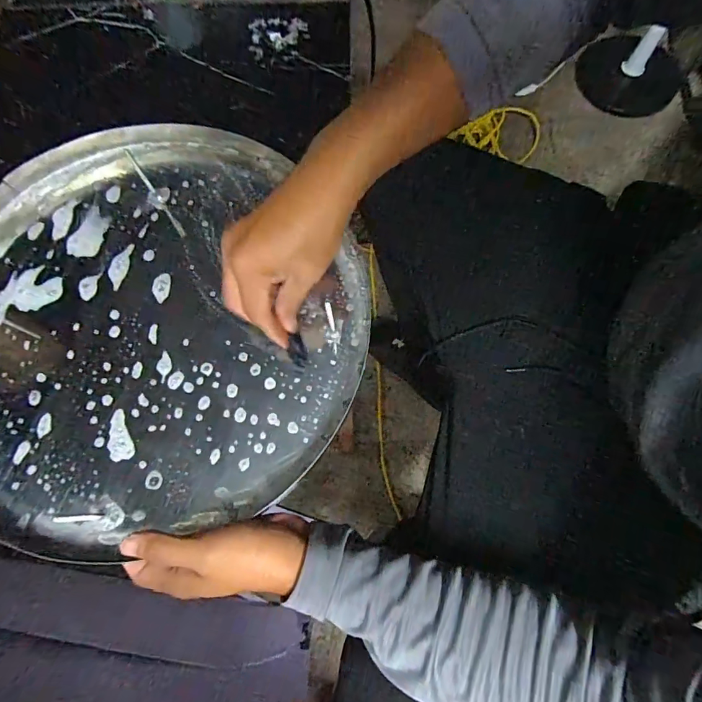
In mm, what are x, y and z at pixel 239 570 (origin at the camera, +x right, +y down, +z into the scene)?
(-79, 157, 292)

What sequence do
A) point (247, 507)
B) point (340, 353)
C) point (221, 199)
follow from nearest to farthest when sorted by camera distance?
point (247, 507) < point (340, 353) < point (221, 199)

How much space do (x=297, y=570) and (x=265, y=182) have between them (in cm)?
36.5

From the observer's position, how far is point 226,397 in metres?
0.37

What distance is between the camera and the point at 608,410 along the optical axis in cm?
40.3

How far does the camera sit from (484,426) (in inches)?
17.89

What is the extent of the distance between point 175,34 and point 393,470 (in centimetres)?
80.7

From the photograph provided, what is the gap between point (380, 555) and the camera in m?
0.32

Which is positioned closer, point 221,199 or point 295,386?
point 295,386

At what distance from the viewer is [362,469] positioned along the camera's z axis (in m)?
0.92

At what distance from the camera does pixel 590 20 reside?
10.92 inches

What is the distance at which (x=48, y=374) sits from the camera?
38.3cm

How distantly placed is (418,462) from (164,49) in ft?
2.67

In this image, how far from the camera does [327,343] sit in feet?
1.27

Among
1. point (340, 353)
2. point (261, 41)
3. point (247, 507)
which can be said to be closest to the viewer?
point (247, 507)

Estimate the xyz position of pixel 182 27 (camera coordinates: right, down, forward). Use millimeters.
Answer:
(-195, -371, 515)

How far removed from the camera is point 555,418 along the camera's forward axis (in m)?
0.43

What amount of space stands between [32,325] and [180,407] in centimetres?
16.5

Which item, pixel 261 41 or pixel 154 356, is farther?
pixel 261 41

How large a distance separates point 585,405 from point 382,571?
0.26 metres

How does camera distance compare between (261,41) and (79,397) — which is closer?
(79,397)

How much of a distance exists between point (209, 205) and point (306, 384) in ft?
0.70

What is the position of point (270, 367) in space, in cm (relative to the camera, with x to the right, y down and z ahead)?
(-7.2, 1.7, 38.1)
